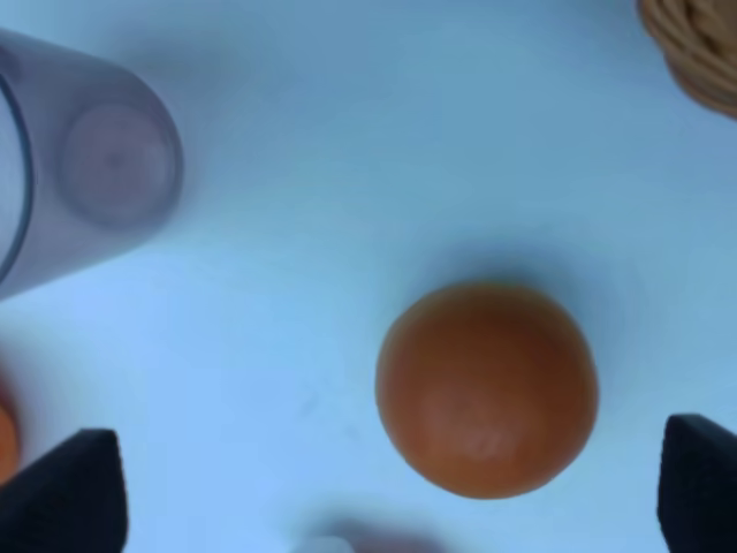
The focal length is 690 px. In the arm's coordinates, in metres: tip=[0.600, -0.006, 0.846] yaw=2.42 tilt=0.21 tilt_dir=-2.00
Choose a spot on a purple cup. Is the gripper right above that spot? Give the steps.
Purple cup: at (81, 161)
Going straight down, the gripper lands at: (399, 332)
Offset right in the image ≈ -0.071 m
Offset up in the image ≈ 0.049 m
Image right, in the arm's axes = (cos(yaw), sin(yaw)) = (cos(2.42), sin(2.42)) = (-0.751, 0.661)
Image up, in the arm's axes = (-sin(yaw), cos(yaw)) = (-0.661, -0.751)
Move = offset right · image right + offset up · image up = -0.071 · (-0.751, 0.661) + 0.049 · (-0.661, -0.751) = (0.021, -0.084) m
Goal = tip + move = (0.600, -0.006) + (0.021, -0.084) = (0.621, -0.090) m
Distance to move = √(0.021² + (-0.084)²) = 0.087 m
Lined up (within 0.02 m)? 0.087 ≥ 0.02, so no
